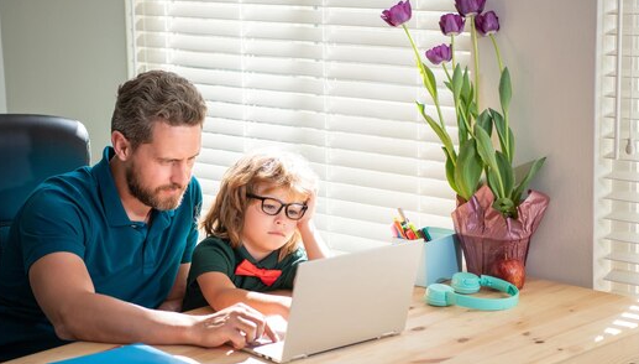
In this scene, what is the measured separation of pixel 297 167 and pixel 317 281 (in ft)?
1.70

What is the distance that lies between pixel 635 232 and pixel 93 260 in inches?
48.8

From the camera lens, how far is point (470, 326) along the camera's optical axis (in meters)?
2.34

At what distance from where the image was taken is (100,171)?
2509mm

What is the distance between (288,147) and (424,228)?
27.8 inches

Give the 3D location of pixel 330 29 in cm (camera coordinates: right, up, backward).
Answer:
(3, 42, -314)

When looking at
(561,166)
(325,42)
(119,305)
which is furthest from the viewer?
(325,42)

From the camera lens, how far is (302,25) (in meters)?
3.23

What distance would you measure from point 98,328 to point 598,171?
119 centimetres

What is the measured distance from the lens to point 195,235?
2.72m

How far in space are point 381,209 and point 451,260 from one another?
16.3 inches

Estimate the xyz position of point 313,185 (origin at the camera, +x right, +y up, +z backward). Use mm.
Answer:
(-14, -7, -2543)

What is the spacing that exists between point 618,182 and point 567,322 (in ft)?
1.44

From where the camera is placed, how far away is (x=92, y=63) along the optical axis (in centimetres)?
378

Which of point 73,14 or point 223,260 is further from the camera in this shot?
point 73,14

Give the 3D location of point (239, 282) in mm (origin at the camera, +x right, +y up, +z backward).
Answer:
(-181, -228, -2559)

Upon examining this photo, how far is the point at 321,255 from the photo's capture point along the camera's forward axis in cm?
264

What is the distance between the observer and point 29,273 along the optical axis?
92.2 inches

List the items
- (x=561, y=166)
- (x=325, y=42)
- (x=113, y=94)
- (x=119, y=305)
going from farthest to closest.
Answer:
1. (x=113, y=94)
2. (x=325, y=42)
3. (x=561, y=166)
4. (x=119, y=305)

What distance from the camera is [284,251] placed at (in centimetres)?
261

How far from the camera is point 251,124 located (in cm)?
342

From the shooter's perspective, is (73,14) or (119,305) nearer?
(119,305)

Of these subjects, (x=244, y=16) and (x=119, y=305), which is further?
(x=244, y=16)
